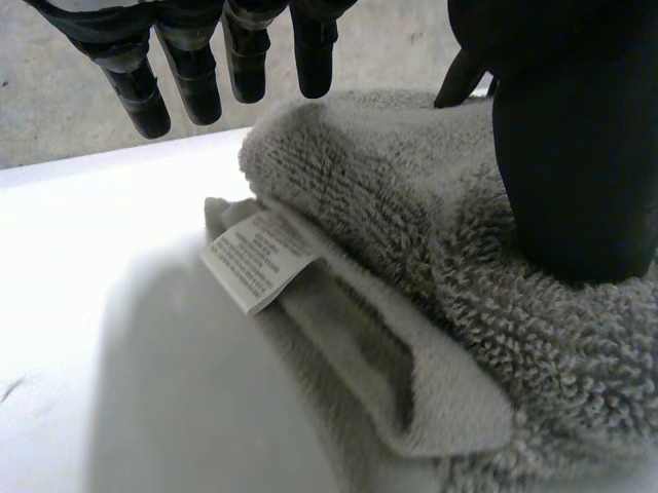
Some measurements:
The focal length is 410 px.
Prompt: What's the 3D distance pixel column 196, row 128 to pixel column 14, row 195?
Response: approximately 27.4 centimetres

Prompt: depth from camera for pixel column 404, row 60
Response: approximately 72.8 centimetres

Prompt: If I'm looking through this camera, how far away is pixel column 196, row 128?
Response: approximately 60.9 centimetres

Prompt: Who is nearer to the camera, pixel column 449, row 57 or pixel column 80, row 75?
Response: pixel column 80, row 75

